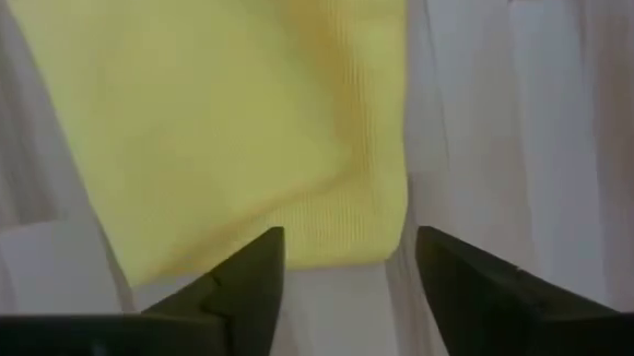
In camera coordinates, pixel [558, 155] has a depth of 7.7 in.
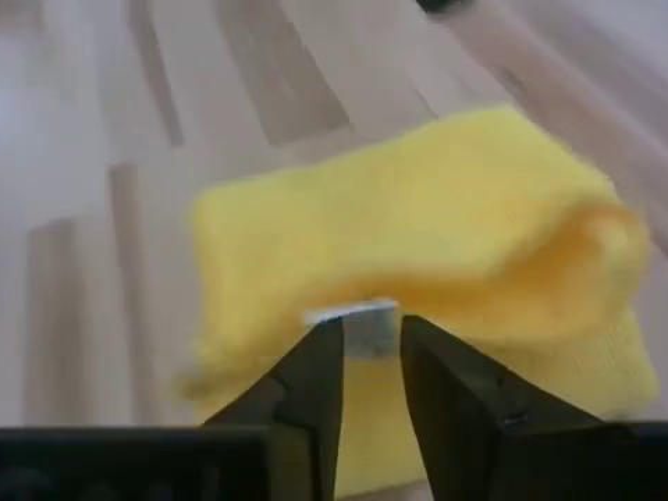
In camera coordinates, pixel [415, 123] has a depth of 9.3 in.
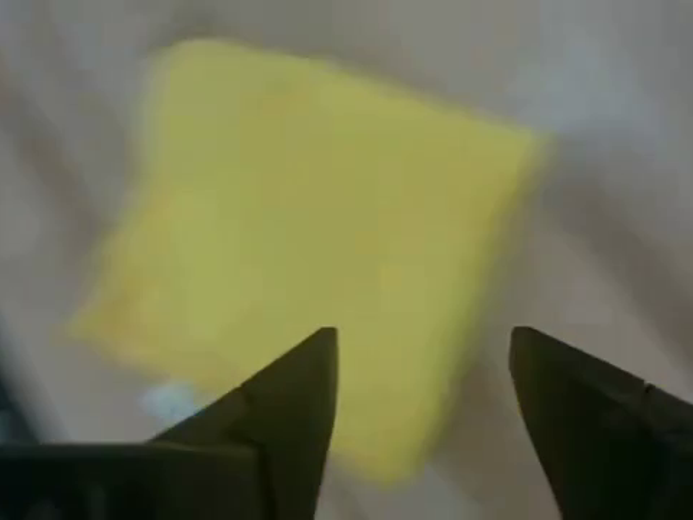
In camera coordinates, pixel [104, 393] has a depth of 8.6 in.
